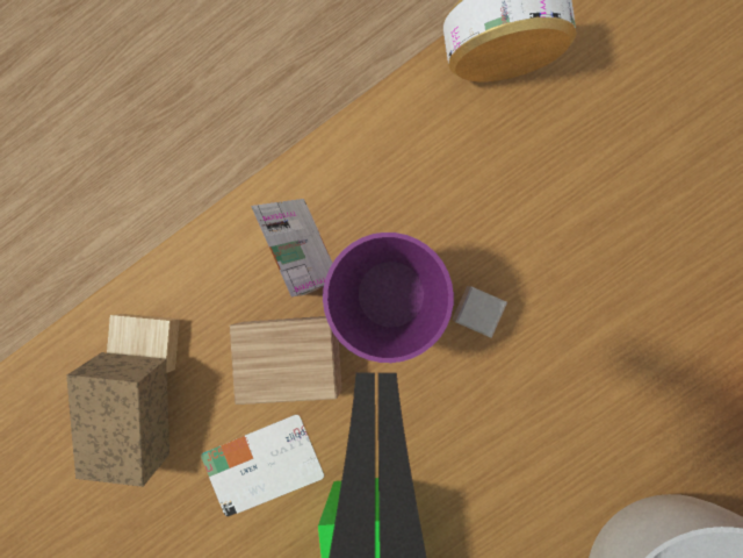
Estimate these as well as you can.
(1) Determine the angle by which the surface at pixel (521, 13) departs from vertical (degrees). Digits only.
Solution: 89
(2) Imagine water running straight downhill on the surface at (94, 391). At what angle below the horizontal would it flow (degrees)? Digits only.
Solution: 15
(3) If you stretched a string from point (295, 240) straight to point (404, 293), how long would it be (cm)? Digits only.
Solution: 9.2
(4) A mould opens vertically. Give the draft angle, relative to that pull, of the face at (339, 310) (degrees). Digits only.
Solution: 9
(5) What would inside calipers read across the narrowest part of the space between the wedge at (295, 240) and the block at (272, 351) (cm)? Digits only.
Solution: 1.7
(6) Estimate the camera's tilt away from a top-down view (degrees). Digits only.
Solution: 4
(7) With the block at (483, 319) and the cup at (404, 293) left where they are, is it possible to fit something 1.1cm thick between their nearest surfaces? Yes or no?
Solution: Yes
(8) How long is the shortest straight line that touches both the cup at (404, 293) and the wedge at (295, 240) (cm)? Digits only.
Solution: 1.3
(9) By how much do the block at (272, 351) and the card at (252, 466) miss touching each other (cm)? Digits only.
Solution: 1.8
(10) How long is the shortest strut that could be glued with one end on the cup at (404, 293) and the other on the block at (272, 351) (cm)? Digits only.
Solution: 1.3
